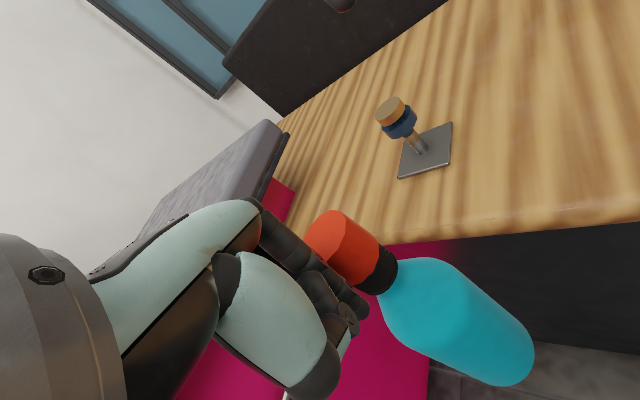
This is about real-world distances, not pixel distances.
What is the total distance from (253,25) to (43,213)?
1.23 m

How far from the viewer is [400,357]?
0.90 meters

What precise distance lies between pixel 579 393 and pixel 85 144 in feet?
6.82

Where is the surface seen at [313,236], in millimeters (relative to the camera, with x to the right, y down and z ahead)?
(-4, 20, 161)

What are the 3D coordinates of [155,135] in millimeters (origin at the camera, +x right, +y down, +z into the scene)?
(-938, -368, 1633)

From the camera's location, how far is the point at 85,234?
1.34 m

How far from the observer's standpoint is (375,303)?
2.857 feet

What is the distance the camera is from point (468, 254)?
477 mm

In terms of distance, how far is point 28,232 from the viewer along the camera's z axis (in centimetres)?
122.3

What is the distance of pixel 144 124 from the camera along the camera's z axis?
160.6 centimetres

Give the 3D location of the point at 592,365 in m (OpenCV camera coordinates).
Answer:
(0.690, 0.419, 0.725)

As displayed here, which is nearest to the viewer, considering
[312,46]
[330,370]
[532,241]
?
[330,370]

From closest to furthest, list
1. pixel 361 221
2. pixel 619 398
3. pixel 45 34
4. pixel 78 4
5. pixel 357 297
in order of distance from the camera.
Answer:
1. pixel 357 297
2. pixel 361 221
3. pixel 619 398
4. pixel 45 34
5. pixel 78 4

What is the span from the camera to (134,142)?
1.55m

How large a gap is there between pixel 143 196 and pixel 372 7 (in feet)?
4.64

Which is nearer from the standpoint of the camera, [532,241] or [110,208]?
[532,241]

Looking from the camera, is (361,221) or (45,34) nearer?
(361,221)

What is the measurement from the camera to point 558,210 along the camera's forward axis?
0.959 feet

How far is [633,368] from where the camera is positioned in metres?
0.68

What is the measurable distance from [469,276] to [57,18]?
83.32 inches

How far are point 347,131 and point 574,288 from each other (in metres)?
0.54

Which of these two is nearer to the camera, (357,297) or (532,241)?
(357,297)
